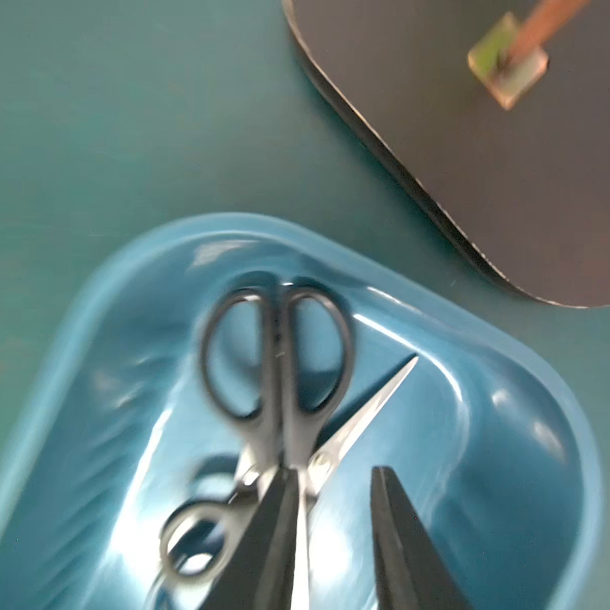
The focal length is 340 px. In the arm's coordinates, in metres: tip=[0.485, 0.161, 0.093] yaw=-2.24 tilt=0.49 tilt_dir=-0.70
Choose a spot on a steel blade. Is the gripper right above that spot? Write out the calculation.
Steel blade: at (366, 412)
Going straight down, the gripper lands at: (319, 429)
Error right in the image ~ 0.022 m
Error up in the image ~ 0.005 m
Image right, in the arm's axes = (cos(yaw), sin(yaw)) = (cos(-2.24), sin(-2.24)) = (-0.620, -0.784)
Image up, in the arm's axes = (-sin(yaw), cos(yaw)) = (0.784, -0.620)
Move = error right * image right + error up * image up = 0.022 * (-0.620, -0.784) + 0.005 * (0.784, -0.620) = (-0.010, -0.020) m
New position = tip + move = (0.485, 0.161) + (-0.010, -0.020) = (0.475, 0.141) m
Distance to move = sqrt((-0.010)**2 + (-0.020)**2) = 0.022 m
Lined up (within 0.02 m)? 0.022 >= 0.02, so no
